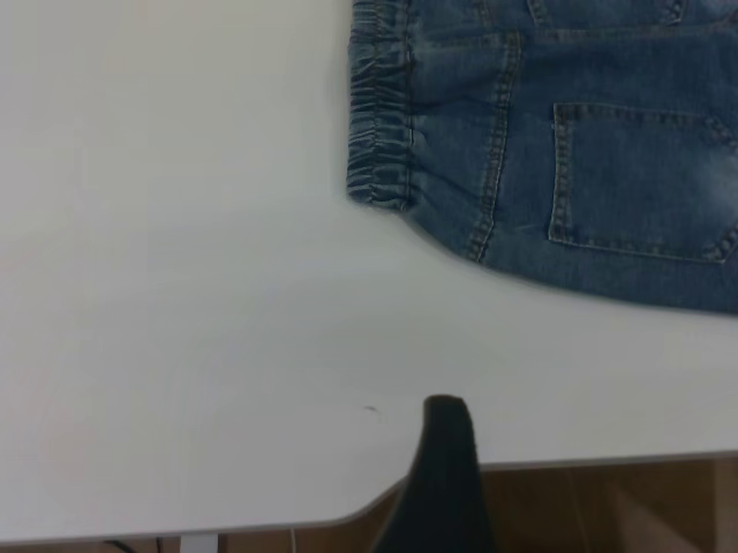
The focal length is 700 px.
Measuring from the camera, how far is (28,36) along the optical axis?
1.794 feet

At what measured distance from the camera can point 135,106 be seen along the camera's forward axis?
508 mm

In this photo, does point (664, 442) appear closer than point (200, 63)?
Yes

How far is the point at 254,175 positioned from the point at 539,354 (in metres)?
0.222

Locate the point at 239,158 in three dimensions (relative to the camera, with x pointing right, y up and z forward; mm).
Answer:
(-95, 87, 487)

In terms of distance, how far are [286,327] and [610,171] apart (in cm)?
23.0

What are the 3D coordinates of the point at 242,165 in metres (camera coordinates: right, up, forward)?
(-0.092, 0.082, 0.485)

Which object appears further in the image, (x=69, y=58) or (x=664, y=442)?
(x=69, y=58)

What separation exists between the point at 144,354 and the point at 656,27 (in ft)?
1.328

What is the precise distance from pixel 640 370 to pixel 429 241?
14.7 centimetres

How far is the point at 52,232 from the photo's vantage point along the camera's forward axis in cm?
45.8

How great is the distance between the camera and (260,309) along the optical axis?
0.430 meters

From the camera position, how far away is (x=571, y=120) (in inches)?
18.49

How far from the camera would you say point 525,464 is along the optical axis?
1.237 feet

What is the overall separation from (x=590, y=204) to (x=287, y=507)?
0.259 meters

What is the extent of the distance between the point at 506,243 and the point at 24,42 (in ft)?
1.306

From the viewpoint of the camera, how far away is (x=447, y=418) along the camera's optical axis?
0.118 metres

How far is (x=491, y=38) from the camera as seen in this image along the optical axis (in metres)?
0.487

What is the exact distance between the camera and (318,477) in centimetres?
37.4

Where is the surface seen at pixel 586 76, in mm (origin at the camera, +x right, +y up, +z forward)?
(142, 141, 482)
